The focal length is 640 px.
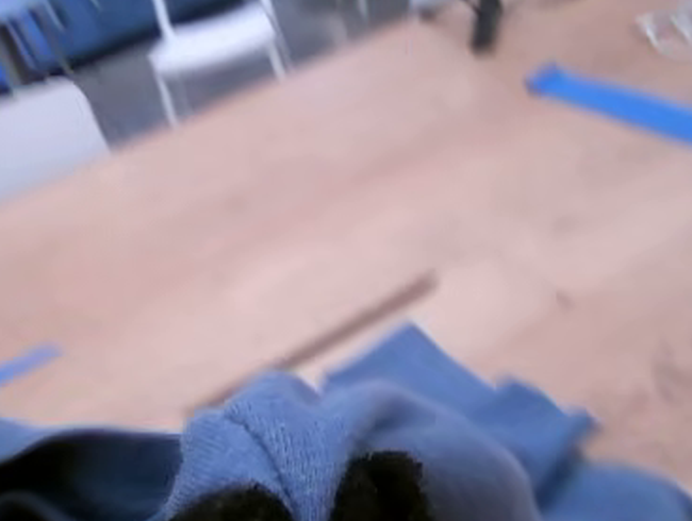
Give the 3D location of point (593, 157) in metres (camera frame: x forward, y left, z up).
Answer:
(0.573, -0.206, 0.086)

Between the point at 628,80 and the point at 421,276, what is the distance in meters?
0.355

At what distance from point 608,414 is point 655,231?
0.173m

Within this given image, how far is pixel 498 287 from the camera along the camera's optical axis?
0.456m

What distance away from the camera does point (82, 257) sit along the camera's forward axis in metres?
0.615

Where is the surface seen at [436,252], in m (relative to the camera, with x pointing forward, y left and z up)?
(0.504, -0.069, 0.006)

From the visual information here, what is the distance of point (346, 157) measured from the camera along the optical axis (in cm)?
67.4

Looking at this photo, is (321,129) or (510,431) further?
(321,129)

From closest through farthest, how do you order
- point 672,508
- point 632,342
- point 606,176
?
point 672,508 < point 632,342 < point 606,176

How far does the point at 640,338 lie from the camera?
0.396 meters

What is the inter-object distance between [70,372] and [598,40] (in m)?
0.682

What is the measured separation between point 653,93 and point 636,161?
0.133 metres

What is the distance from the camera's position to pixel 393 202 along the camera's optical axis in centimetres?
57.7

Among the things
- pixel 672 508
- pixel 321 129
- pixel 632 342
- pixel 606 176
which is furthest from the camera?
pixel 321 129

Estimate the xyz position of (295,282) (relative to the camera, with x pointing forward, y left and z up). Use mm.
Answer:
(508, 40, -17)

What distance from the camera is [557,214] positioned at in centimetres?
51.3

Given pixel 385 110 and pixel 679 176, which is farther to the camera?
pixel 385 110

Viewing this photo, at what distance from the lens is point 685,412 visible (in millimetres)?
349

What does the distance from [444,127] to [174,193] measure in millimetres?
298

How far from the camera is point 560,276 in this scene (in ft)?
1.485

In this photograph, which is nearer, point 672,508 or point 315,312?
point 672,508

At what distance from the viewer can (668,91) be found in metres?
0.641

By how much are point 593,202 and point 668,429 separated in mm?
219
